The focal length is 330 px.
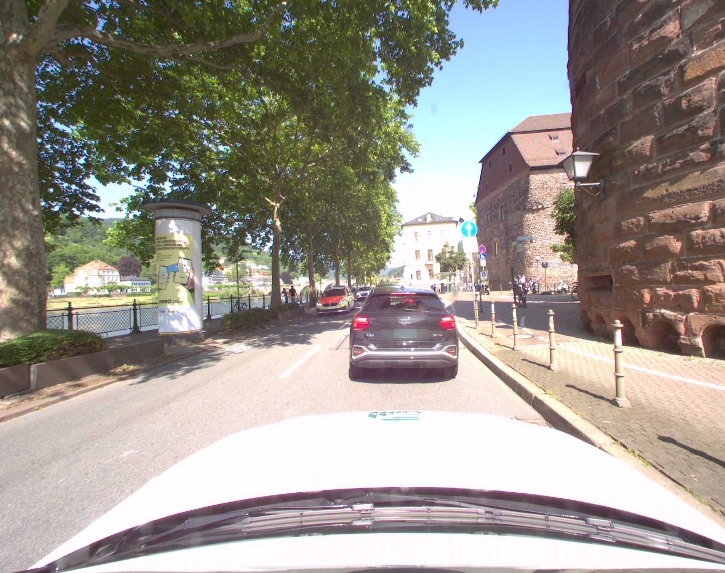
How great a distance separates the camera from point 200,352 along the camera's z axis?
9.44m

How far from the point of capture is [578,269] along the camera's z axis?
749 cm

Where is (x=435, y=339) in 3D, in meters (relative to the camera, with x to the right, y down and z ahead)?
(1.13, 0.79, 4.95)

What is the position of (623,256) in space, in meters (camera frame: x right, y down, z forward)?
(4.86, -0.55, 5.74)

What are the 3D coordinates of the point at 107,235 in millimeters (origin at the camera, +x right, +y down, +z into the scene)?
(-13727, -2727, 19296)

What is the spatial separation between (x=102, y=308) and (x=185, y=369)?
7.17m

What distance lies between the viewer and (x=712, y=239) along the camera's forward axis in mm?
4385

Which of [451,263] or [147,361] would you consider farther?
[451,263]

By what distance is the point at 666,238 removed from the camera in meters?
4.92

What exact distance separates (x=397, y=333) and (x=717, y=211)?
16.2 ft

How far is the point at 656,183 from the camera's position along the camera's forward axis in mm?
5098

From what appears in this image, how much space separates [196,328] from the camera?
1080 cm

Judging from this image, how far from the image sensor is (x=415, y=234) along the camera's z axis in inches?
2697

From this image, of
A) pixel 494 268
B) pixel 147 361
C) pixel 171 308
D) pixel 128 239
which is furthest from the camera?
pixel 494 268

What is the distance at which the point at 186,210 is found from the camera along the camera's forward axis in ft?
35.3

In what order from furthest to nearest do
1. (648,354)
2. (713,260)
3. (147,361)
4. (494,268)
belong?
1. (494,268)
2. (147,361)
3. (648,354)
4. (713,260)

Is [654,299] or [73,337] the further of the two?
[73,337]

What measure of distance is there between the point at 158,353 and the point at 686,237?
1100cm

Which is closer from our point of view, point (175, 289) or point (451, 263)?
point (175, 289)

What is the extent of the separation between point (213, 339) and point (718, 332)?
1250cm

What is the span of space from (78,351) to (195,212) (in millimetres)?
5545

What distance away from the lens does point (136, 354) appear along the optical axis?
796 cm

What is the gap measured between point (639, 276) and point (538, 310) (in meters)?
8.78
